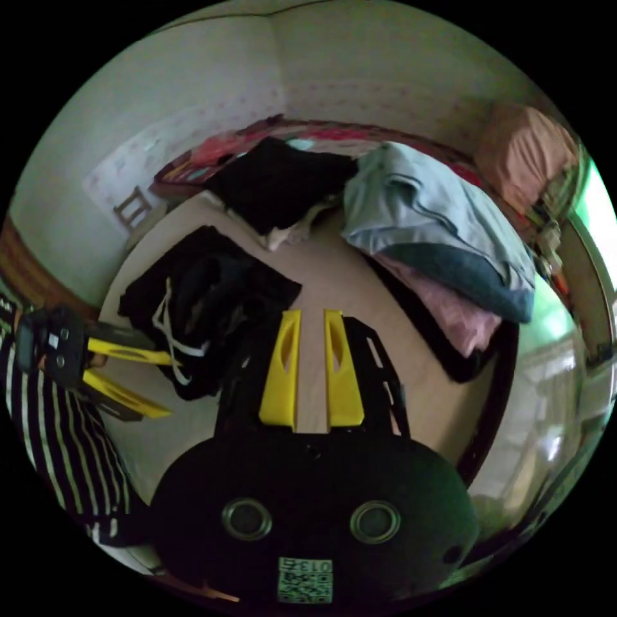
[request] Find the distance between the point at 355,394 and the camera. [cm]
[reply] about 6.7 centimetres
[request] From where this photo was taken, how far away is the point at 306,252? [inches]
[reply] about 13.5 inches
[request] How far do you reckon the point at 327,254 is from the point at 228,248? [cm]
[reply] about 20.5 centimetres
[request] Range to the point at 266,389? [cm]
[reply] about 7.0 centimetres
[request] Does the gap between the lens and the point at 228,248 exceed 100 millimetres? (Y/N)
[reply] Y
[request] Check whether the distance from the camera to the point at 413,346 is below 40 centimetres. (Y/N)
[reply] Y
